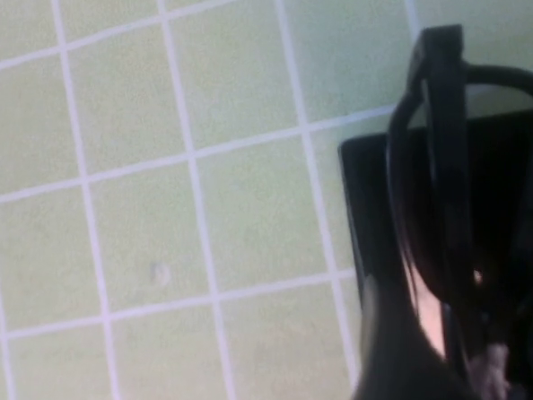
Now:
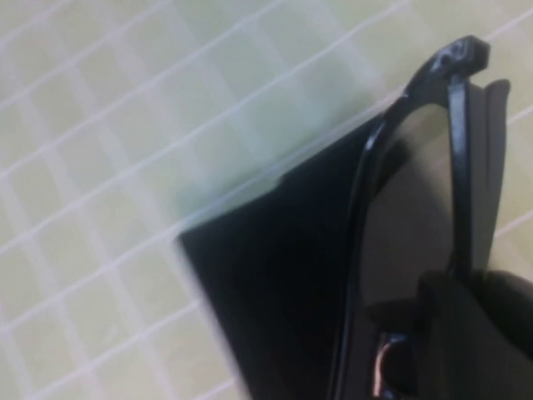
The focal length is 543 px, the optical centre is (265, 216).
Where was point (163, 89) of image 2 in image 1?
out of view
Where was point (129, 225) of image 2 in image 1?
[247, 94]
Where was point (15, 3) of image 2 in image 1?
out of view
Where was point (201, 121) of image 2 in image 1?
out of view
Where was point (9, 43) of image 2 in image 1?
out of view
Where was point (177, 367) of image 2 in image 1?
[269, 367]
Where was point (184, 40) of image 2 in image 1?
out of view
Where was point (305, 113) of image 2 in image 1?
out of view
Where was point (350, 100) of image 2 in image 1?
out of view
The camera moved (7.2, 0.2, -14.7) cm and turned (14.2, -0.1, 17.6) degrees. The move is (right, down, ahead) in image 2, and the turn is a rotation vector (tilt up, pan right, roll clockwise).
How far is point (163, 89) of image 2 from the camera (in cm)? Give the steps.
In image 1: out of view, so can't triangulate
Estimated depth: about 34.8 cm
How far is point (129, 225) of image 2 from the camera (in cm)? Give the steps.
In image 1: (247, 94)
Lens distortion: small
Corrected for the turn = (247, 94) rotated by (-14.2, 0.1, -17.6) degrees = (233, 239)
Disparity in x = 233 - 129 = 104 px
Pixels from centre = 233 - 265 = -32 px
Depth = (focal length * move right - pixels from centre * move ahead) / disparity = (543 * 7.2 - (-32) * (-14.7)) / 104 = (3909.6 - 470.4) / 104 = 3439.2 / 104 = 33.1 cm
